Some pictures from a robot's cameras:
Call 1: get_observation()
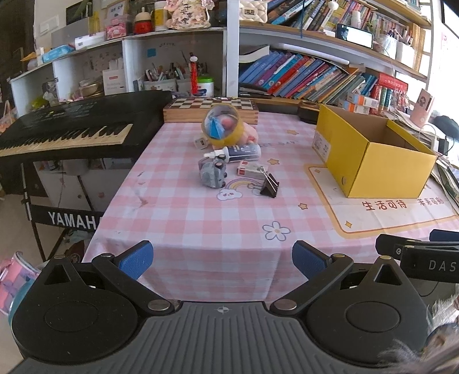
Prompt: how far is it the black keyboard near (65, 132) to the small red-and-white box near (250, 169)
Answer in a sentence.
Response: That's roughly 629 millimetres.

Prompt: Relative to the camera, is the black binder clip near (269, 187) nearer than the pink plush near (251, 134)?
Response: yes

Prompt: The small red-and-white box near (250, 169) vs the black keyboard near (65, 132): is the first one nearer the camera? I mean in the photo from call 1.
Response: yes

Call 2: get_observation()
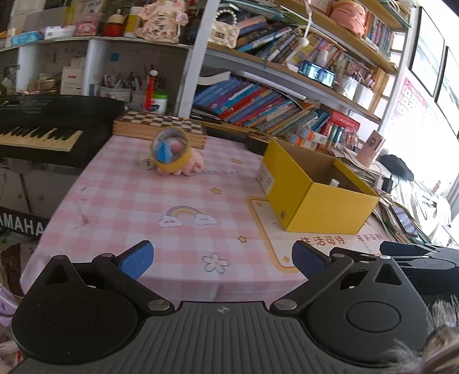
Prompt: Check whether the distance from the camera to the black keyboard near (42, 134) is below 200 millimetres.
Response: no

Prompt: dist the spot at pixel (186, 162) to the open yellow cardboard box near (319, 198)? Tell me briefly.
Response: About 275 millimetres apart.

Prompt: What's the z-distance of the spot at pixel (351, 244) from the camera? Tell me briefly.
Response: Close to 437 millimetres.

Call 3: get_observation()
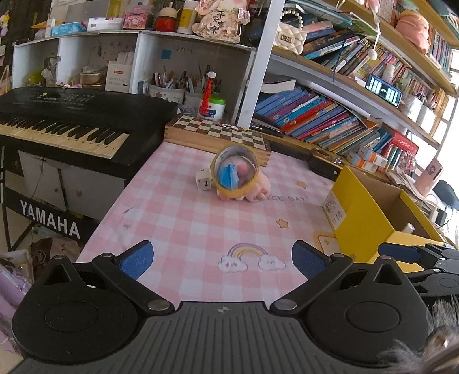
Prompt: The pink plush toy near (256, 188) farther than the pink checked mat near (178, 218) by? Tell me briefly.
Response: By about 59 millimetres.

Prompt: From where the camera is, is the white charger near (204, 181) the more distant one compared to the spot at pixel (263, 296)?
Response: yes

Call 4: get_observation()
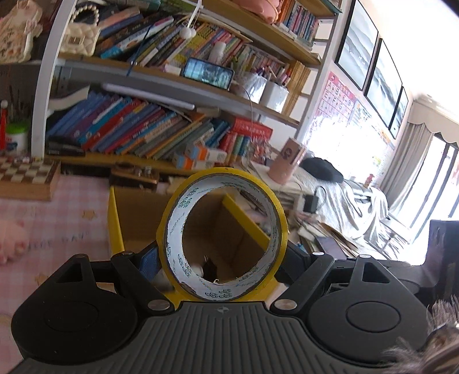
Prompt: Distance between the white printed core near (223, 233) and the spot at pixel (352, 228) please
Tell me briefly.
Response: Somewhere around 1644 millimetres.

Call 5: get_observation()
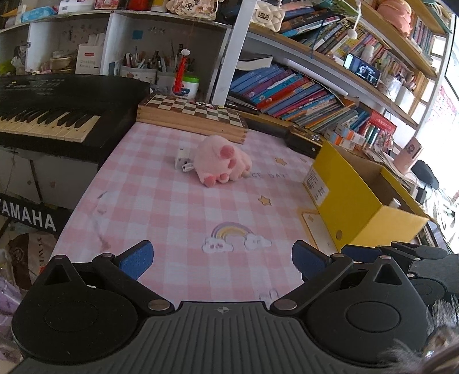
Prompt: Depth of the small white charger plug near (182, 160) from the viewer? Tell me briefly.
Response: Looks like 374 millimetres.

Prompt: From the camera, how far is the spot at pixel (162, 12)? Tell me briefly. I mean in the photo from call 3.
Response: Close to 504 millimetres.

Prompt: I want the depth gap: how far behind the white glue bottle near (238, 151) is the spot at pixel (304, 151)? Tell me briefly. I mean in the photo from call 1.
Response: By about 78 millimetres.

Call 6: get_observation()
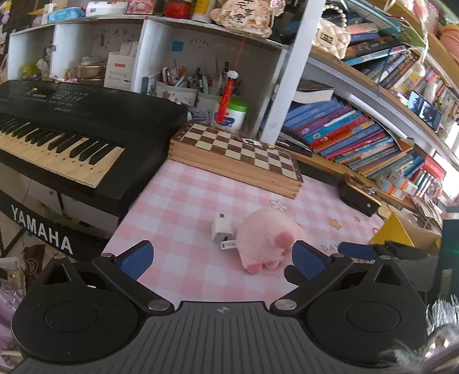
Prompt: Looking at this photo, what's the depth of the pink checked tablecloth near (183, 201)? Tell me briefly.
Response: About 346 millimetres.

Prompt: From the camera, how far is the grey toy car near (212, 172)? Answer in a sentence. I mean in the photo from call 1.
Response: The grey toy car near (212, 172) sits about 346 millimetres away.

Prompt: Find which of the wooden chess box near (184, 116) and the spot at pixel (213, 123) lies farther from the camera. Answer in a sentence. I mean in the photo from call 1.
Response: The more distant is the wooden chess box near (184, 116).

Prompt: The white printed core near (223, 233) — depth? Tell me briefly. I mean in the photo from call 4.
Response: About 447 millimetres.

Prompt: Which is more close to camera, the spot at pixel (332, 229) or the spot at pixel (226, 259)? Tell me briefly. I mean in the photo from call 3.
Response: The spot at pixel (226, 259), I think.

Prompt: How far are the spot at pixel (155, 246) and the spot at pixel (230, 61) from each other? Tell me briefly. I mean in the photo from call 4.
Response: 715 millimetres

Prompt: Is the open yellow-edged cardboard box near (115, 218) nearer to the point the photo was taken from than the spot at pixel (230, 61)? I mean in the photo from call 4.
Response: yes

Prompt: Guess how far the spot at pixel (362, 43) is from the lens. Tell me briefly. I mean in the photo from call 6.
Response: Approximately 417 millimetres.

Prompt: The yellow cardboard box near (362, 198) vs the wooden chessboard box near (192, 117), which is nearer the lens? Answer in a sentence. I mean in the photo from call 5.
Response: It looks like the yellow cardboard box is nearer.

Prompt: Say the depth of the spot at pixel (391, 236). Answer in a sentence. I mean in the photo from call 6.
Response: The camera is 287 millimetres from the spot at pixel (391, 236).

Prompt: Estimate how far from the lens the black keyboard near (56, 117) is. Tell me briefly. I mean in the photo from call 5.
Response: Roughly 371 millimetres.

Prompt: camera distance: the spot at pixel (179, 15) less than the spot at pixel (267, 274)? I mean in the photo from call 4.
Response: no

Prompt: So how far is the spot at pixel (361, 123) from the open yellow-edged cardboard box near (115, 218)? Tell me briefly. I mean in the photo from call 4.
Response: ~2092 millimetres

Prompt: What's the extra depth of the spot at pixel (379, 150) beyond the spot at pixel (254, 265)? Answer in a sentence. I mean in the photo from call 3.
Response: The spot at pixel (379, 150) is farther by 467 millimetres.

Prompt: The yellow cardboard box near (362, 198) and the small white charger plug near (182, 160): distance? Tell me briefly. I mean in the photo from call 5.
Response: Roughly 315 millimetres in a straight line.

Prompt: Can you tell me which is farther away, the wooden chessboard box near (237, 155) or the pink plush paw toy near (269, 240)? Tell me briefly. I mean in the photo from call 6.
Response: The wooden chessboard box.

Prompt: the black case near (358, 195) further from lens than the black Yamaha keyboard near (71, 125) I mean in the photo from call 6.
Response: yes

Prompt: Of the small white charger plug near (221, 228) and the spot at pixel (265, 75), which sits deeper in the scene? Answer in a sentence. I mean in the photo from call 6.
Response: The spot at pixel (265, 75) is the more distant one.

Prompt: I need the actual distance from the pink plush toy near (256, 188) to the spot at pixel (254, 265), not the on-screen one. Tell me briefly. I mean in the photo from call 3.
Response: Close to 147 millimetres.

